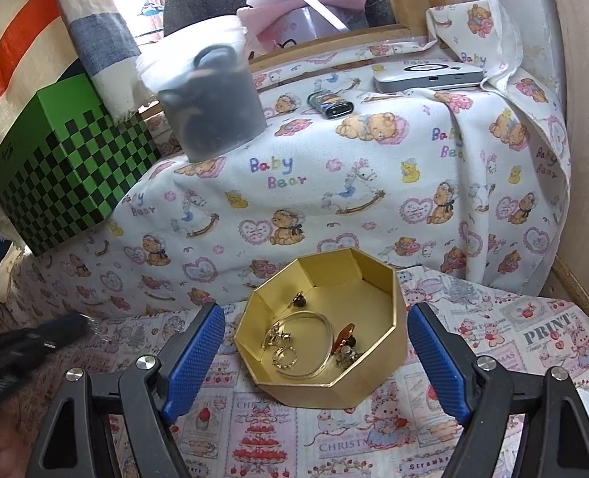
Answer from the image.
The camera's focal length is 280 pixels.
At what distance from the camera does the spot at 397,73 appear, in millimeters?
203 mm.
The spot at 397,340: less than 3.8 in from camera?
No.
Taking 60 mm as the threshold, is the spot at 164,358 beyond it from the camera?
Yes.
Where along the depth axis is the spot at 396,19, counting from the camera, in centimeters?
25.2 cm.
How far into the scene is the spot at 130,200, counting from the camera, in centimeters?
21.8 cm.
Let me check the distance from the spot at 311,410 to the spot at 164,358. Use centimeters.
13.3 cm.
